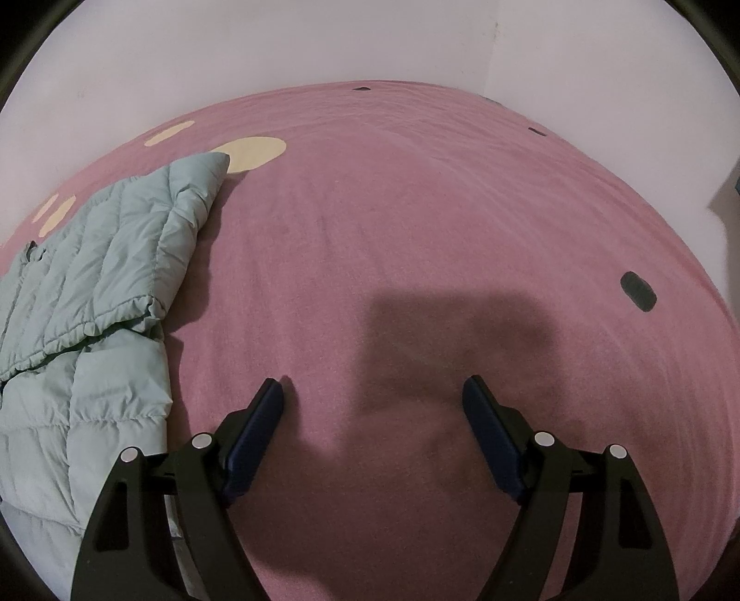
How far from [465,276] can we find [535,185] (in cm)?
17.3

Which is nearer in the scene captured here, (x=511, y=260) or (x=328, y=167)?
(x=511, y=260)

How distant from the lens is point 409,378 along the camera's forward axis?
0.361 ft

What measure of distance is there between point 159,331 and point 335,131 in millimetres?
276

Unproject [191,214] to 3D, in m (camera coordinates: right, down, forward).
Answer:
(-0.117, -0.062, 0.147)

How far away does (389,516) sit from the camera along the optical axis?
0.076 m

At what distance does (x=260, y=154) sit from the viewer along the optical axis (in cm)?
23.8

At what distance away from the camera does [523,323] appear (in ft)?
0.413

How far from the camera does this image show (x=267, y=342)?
0.377 ft

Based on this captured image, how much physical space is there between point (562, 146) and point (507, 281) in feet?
1.438

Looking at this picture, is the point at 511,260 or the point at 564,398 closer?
the point at 564,398

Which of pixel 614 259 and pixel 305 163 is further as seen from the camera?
pixel 305 163

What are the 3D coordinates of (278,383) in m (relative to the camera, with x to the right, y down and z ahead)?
(-0.035, 0.027, 0.099)

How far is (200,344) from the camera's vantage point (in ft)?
0.369

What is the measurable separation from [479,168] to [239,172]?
223mm

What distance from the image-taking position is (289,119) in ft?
1.030

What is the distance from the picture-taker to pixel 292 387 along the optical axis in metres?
0.104

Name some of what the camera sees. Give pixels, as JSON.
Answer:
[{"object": "jacket", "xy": [92, 259]}]
